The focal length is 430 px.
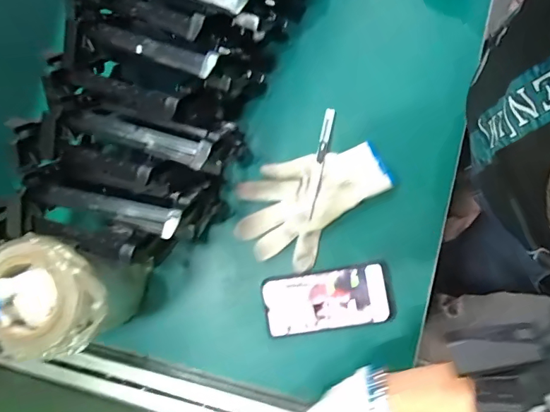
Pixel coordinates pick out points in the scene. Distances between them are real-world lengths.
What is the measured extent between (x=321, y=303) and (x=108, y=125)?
1.078 feet

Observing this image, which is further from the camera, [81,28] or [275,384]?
[275,384]

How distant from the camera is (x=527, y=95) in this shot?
302 millimetres

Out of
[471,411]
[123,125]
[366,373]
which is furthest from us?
[123,125]

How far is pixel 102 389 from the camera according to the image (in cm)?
55.9

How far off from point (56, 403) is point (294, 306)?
35.2 centimetres

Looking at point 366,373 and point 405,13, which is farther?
point 405,13

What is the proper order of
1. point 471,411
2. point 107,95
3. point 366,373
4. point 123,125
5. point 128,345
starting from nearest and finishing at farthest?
1. point 471,411
2. point 366,373
3. point 123,125
4. point 107,95
5. point 128,345

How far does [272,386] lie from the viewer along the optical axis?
0.567 meters

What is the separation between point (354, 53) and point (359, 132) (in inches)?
4.76

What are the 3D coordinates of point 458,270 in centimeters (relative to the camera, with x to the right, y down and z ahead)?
(41.3, 14.5, 95.3)

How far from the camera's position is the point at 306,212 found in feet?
1.860

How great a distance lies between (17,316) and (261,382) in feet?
0.975

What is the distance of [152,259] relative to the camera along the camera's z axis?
0.483 meters

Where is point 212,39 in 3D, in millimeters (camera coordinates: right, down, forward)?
(-69, -188, 492)

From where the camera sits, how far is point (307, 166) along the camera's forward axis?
570 millimetres

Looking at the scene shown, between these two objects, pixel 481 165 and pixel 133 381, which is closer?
pixel 481 165

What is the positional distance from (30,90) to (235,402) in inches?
36.76

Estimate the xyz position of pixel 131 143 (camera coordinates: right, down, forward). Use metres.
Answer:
(-0.151, -0.066, 0.468)

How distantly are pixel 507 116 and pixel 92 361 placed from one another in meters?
0.549

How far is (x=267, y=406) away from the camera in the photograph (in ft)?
1.740

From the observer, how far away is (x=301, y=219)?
56.7 cm

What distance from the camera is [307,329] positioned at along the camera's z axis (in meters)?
0.557
